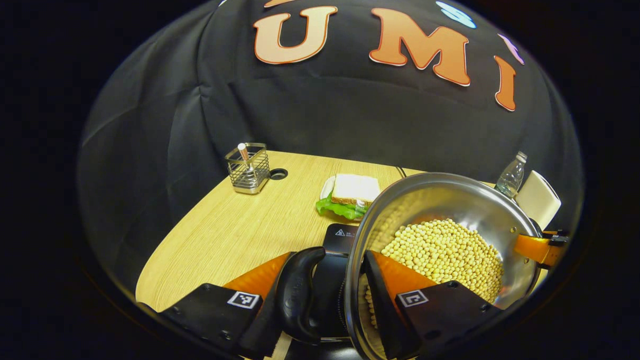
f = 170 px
Which is farther out, point <228, 141> or point <191, 160>?
A: point <191, 160> B: point <228, 141>
Answer:
B: point <228, 141>
Determine whether point <212, 176> is located at a distance greater than 40cm from the camera.
A: No B: Yes
Answer:
B: Yes
Which has more distance from the camera: point <393, 125> or point <272, 124>?
A: point <272, 124> B: point <393, 125>
Answer:
A: point <272, 124>
What distance separates point <260, 132> from the camera?
A: 41cm B: 76cm C: 22cm D: 142cm
Answer:
B: 76cm
how far away is point <321, 90> from the camera in this shot
A: 30cm B: 55cm
Answer:
B: 55cm
